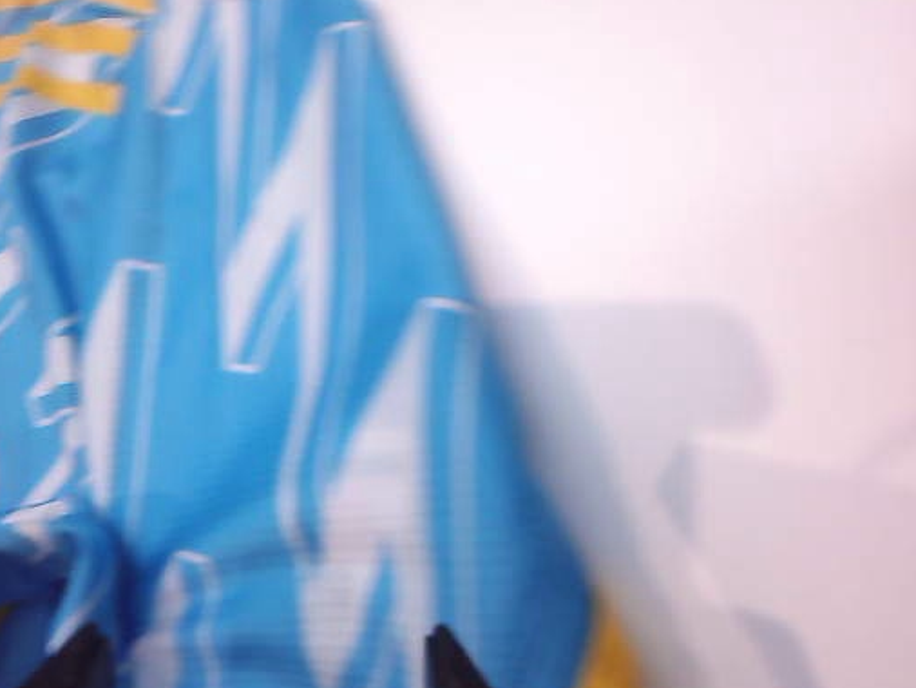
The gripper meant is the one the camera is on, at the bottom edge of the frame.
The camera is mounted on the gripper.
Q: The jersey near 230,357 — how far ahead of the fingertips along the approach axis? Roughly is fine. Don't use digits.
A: One hundred thirty-two millimetres
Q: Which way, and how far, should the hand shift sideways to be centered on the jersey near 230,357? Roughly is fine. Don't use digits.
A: Left by twenty-seven millimetres
